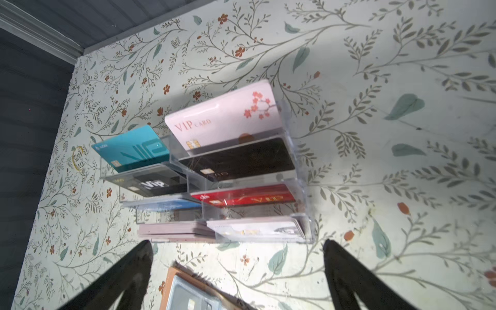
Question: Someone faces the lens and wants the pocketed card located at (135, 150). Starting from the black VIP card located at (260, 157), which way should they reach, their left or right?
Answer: right

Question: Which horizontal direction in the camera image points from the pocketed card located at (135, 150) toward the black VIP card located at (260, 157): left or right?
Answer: right

